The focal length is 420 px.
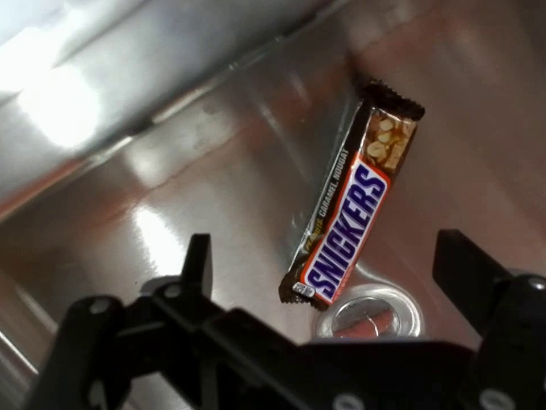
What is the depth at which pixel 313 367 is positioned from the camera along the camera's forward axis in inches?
3.13

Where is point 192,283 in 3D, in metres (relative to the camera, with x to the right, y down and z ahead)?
(-0.023, 0.022, 0.117)

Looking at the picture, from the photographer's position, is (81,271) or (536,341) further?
(81,271)

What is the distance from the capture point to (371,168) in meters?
0.21

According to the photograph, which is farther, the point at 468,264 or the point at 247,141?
the point at 247,141

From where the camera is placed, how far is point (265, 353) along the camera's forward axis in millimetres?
84

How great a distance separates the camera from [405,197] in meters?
0.24

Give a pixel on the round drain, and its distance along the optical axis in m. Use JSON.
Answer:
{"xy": [368, 315], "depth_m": 0.269}

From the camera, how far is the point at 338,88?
0.723 ft

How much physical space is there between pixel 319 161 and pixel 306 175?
0.035ft

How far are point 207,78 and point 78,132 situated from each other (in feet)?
0.13

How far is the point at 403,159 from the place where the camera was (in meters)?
0.21

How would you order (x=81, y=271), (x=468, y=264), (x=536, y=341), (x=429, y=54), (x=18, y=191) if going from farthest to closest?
(x=81, y=271) → (x=429, y=54) → (x=468, y=264) → (x=18, y=191) → (x=536, y=341)

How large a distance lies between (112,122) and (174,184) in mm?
122

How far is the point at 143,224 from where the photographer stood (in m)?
0.24

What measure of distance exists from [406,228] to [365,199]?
0.05 m

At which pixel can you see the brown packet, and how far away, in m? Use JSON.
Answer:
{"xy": [351, 199], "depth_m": 0.217}

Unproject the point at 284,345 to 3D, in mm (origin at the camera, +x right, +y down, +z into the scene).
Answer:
(2, 29, 86)

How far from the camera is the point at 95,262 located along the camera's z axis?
0.24 meters
